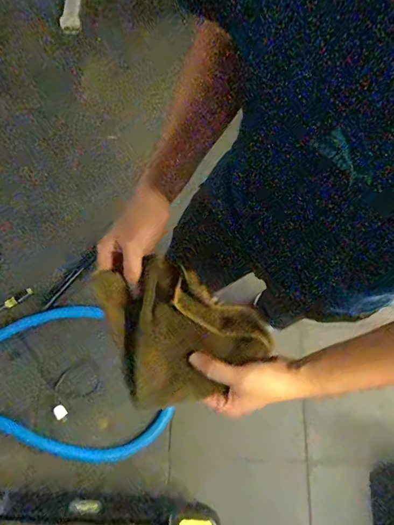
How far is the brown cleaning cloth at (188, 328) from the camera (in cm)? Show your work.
Opposite edges: (152, 254), (204, 398)
Actual span ~ 20.0 cm
Span in the image = sqrt((204 - 152)**2 + (398 - 254)**2) = 153 px
Focal length ~ 390 px
Depth = focal length * actual span / span in the image = 390 * 20.0 / 153 = 51.0 cm
